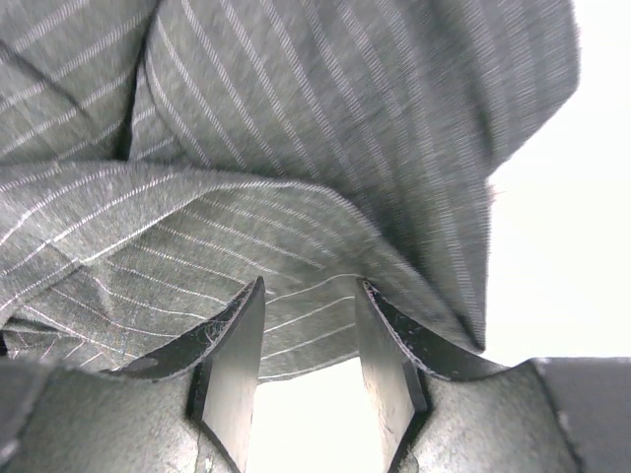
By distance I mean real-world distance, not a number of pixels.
[INFO] direct distance the spot at pixel (499, 148)–the spot at pixel (346, 269): 6.9 centimeters
[INFO] the spot at pixel (346, 269) distance to camera: 15.2 centimeters
[INFO] the spot at pixel (223, 183) depth estimate: 13.8 centimeters
[INFO] depth of the spot at pixel (611, 179): 13.9 centimeters
